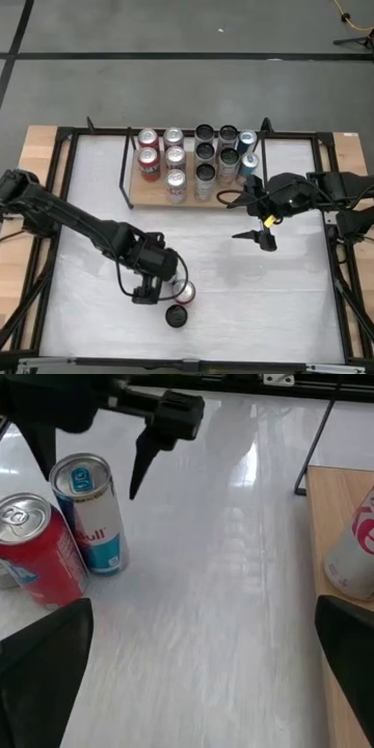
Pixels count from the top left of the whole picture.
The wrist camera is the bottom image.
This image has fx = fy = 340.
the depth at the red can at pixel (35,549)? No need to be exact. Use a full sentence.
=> In camera coordinates, the red can at pixel (35,549) has a depth of 26 centimeters.
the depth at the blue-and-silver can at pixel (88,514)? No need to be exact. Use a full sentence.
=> In camera coordinates, the blue-and-silver can at pixel (88,514) has a depth of 29 centimeters.
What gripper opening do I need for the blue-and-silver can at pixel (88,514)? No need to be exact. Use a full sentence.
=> The physical width of the blue-and-silver can at pixel (88,514) comes out to 5 centimeters.
